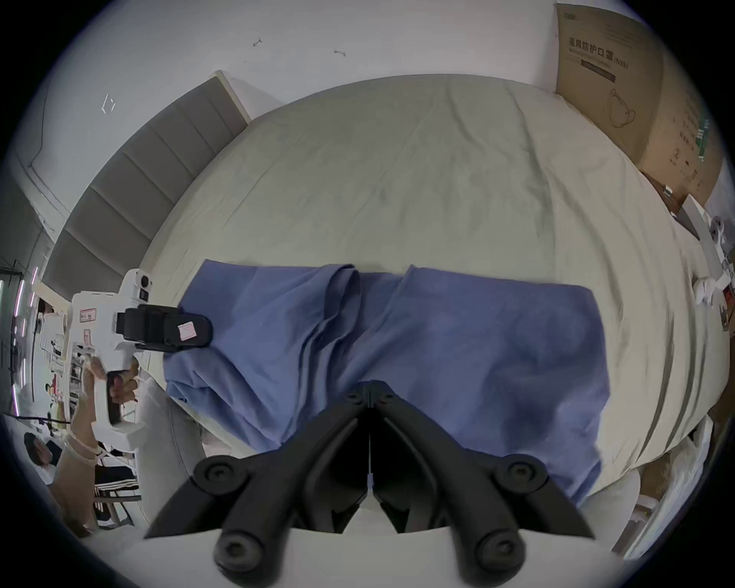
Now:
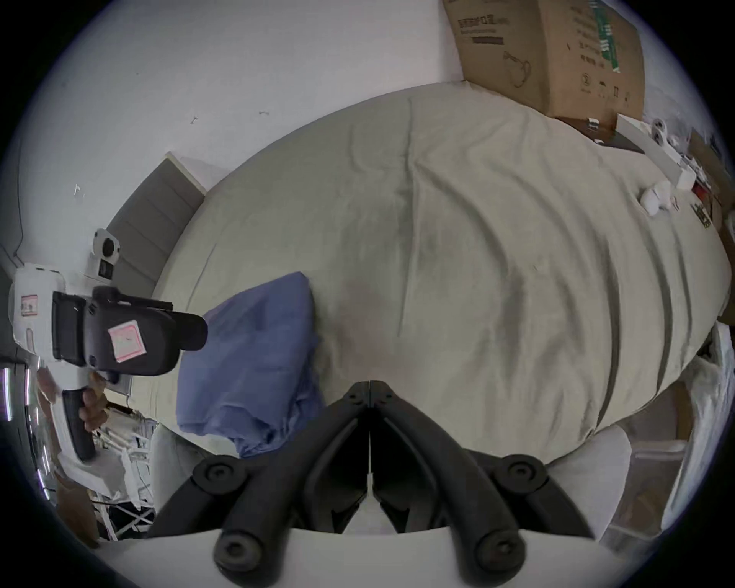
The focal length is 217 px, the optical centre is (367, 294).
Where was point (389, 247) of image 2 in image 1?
[529, 250]
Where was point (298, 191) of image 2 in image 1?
[394, 139]
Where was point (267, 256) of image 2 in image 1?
[354, 204]
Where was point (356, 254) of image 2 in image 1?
[492, 243]
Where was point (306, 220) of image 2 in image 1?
[413, 176]
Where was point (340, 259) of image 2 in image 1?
[472, 242]
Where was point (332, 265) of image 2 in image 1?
[461, 246]
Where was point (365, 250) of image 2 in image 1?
[502, 242]
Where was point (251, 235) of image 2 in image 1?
[324, 172]
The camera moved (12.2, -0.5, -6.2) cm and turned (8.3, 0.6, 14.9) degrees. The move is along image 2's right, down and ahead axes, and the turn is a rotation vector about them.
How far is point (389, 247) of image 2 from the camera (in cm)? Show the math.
Same point in image 1: (529, 250)
Lens distortion: too large to triangulate
Depth ≈ 24.7 cm
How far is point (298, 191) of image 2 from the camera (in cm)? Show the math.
Same point in image 1: (394, 139)
Lens distortion: too large to triangulate
Depth ≈ 40.8 cm
